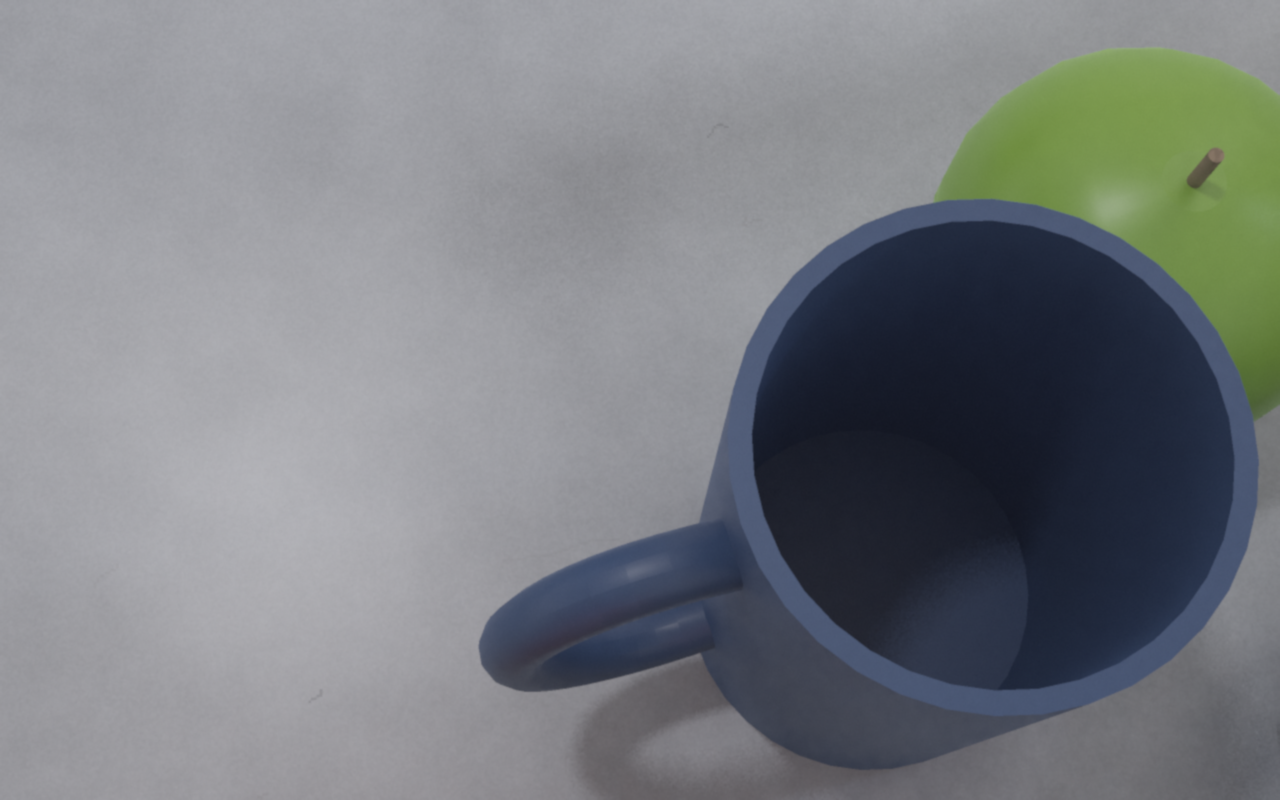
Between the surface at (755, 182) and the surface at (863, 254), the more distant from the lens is the surface at (755, 182).
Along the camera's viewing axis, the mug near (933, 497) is 31.9 cm out.
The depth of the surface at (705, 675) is 31.3 cm.
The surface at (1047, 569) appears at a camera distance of 30.0 cm.
